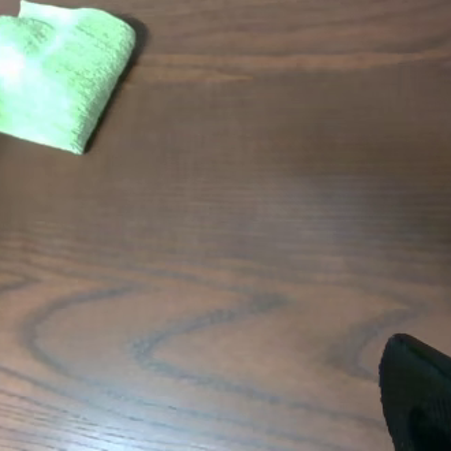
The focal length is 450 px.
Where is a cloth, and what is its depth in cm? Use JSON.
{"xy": [33, 79], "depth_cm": 38.0}
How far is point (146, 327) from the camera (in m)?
0.33
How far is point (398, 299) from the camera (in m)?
0.28
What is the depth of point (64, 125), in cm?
37.5
